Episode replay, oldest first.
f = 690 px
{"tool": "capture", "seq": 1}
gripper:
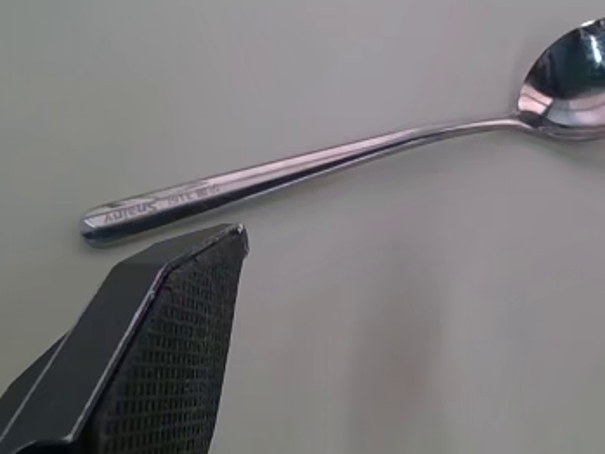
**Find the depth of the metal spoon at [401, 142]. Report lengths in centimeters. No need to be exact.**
19 centimeters

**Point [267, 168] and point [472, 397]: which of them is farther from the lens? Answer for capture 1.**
point [267, 168]

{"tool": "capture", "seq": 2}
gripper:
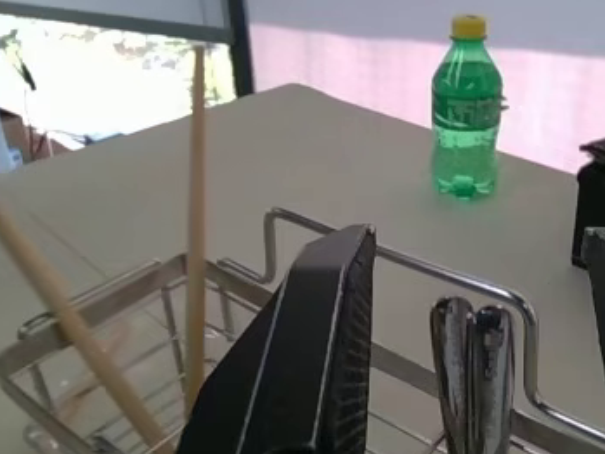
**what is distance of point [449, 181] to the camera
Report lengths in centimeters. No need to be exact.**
63 centimeters

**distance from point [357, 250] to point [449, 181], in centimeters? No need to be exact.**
56 centimeters

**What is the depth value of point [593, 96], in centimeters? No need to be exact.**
86 centimeters

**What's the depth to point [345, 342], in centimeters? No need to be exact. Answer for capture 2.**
7 centimeters

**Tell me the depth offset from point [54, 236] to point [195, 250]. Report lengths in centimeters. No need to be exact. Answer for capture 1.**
-9 centimeters

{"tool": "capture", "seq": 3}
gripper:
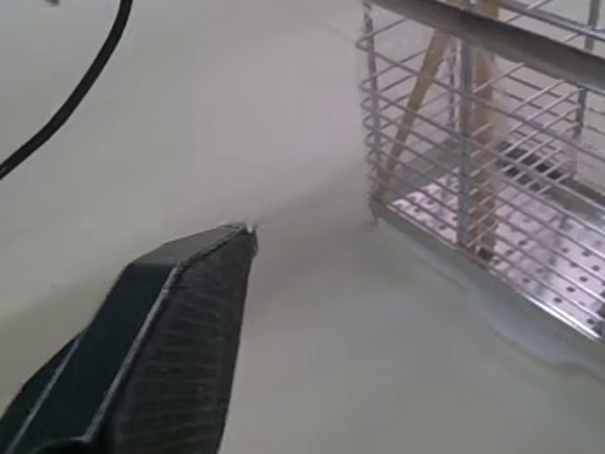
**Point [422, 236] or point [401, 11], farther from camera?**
point [422, 236]

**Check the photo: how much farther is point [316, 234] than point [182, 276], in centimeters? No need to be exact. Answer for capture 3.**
29 centimeters

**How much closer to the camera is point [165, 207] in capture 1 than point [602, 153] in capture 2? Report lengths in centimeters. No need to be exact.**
32 centimeters

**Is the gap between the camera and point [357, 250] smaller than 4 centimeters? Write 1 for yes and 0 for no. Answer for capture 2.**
0

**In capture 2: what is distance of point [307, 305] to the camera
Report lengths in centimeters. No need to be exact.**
7 centimeters

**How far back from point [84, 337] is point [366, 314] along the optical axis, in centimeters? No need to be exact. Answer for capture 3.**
25 centimeters

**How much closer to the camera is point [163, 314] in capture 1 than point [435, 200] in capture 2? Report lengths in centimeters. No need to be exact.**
55 centimeters

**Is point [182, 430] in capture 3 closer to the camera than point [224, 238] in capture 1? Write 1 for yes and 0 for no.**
1

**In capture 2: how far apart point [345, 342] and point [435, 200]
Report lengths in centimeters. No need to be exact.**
56 centimeters

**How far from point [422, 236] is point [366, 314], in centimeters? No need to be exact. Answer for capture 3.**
6 centimeters

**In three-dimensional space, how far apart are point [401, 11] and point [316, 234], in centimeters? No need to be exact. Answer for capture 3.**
14 centimeters

